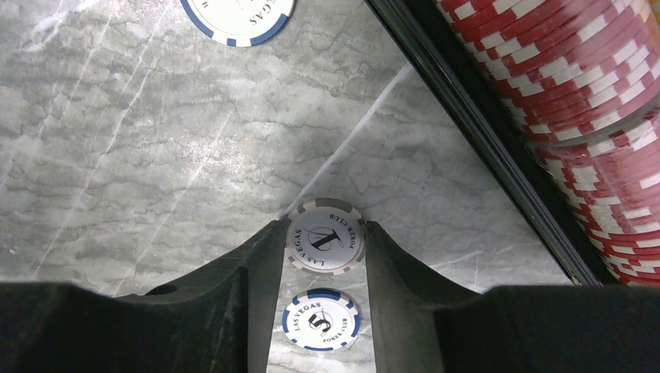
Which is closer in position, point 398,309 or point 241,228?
point 398,309

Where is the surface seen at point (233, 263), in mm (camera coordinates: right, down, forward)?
(-28, 22, 93)

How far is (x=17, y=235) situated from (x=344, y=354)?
0.558ft

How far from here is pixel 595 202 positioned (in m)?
0.104

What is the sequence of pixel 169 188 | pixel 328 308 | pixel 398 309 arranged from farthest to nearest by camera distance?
pixel 328 308, pixel 169 188, pixel 398 309

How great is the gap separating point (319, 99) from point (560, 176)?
0.283 ft

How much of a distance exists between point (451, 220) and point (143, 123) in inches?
5.36

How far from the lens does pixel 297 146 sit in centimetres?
13.7

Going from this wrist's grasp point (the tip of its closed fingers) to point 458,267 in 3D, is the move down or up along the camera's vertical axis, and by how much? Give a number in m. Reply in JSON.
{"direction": "down", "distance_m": 0.021}

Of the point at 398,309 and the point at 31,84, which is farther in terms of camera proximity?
the point at 31,84

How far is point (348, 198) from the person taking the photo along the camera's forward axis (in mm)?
147

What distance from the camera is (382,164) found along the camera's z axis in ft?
0.462

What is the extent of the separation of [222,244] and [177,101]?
66 mm

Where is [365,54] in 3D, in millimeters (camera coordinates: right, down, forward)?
(11, -48, 123)

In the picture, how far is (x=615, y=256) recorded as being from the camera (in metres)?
0.117

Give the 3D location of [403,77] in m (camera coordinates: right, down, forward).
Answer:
(0.025, -0.040, 0.127)

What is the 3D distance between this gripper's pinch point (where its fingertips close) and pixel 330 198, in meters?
0.013

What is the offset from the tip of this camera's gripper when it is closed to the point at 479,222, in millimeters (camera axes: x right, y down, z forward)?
(71, -2, 3)

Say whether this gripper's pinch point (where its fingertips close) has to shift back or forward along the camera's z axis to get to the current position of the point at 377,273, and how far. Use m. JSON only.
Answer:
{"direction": "back", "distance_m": 0.061}

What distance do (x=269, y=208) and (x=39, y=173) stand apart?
98mm

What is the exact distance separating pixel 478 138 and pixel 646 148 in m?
0.041

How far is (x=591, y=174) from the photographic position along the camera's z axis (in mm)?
97

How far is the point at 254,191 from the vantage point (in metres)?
0.146

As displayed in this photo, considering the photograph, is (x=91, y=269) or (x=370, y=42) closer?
(x=370, y=42)

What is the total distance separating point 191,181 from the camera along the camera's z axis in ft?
0.471

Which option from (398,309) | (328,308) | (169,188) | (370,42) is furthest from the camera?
(328,308)

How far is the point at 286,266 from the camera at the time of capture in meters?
0.161
